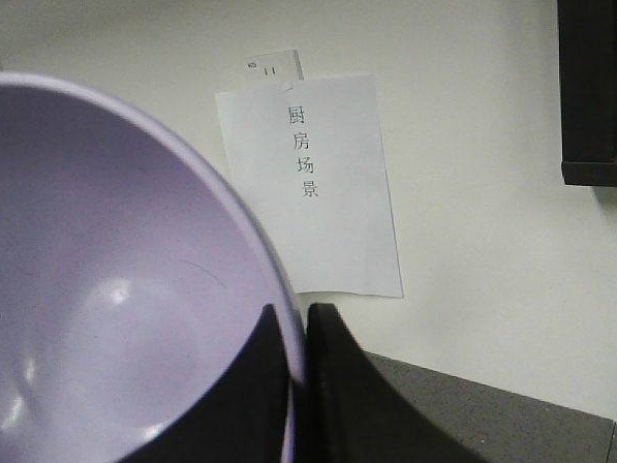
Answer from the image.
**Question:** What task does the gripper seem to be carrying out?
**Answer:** It seems to be holding or moving a shiny lavender dish.

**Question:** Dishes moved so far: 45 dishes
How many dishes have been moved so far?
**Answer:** 45 dishes

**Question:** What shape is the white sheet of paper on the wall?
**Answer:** The sheet of paper is rectangular.

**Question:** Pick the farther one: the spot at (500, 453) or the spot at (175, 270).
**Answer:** spot at (500, 453)

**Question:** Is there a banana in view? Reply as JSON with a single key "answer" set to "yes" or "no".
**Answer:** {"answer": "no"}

